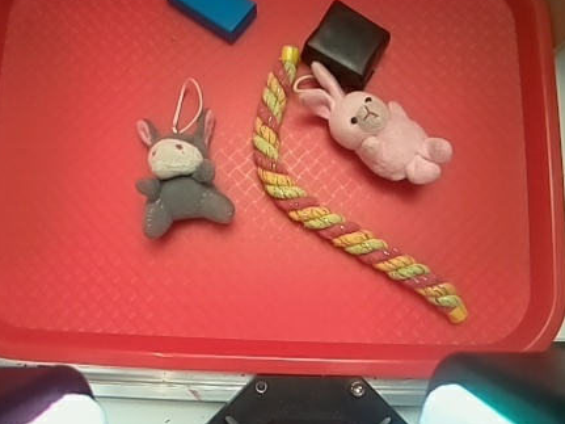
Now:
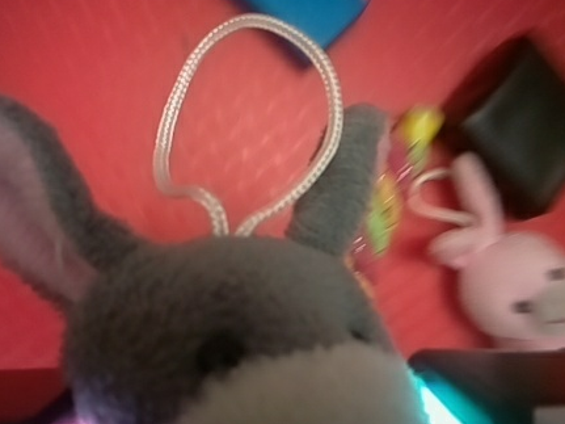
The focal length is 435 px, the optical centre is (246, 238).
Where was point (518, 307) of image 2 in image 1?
[352, 122]
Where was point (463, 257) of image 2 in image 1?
[326, 111]
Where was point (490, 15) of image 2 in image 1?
[326, 0]
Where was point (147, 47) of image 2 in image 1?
[155, 46]
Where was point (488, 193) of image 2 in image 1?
[330, 77]
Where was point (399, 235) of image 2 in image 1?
[296, 115]
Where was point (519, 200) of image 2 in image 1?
[346, 77]
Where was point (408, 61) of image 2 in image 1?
[285, 30]
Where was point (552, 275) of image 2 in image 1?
[365, 103]
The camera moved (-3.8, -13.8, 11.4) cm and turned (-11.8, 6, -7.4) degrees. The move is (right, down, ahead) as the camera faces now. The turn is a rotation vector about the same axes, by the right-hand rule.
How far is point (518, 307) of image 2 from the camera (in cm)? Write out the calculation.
In image 1: (352, 122)
Lens distortion: too large to triangulate
Depth by eye ≈ 13.6 cm
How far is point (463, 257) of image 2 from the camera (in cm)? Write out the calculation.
In image 1: (326, 111)
Lens distortion: small
Corrected for the turn = (326, 111) rotated by (11.8, -6, 7.4) degrees = (307, 19)
Shift in y = 19 - 257 = -238 px
Pixels from centre = 19 - 238 = -219 px
Depth = (focal length × move down - pixels from centre × move ahead) / shift = (435 × (-13.8) - (-219) × 11.4) / (-238) = (-6003 - (-2496.6)) / (-238) = -3506.4 / (-238) = 14.7 cm
